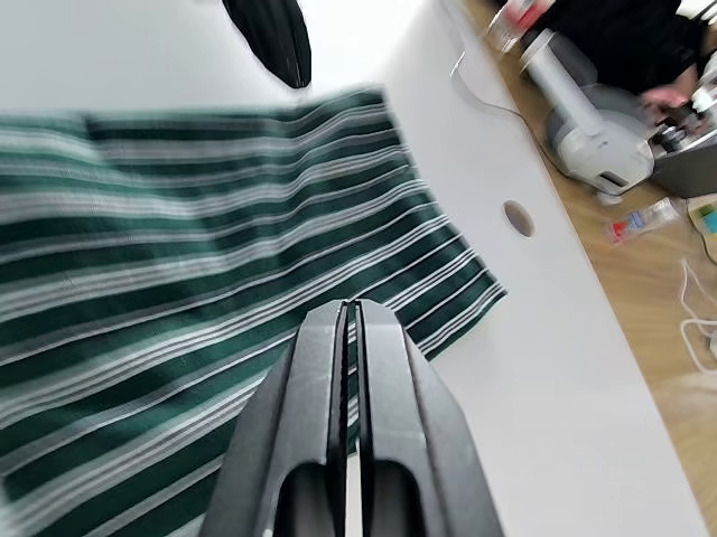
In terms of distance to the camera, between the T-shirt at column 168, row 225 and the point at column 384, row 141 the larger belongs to the point at column 384, row 141.
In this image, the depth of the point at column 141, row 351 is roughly 16 cm.
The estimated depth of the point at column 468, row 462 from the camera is 6 cm.
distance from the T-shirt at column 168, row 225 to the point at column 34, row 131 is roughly 8 cm
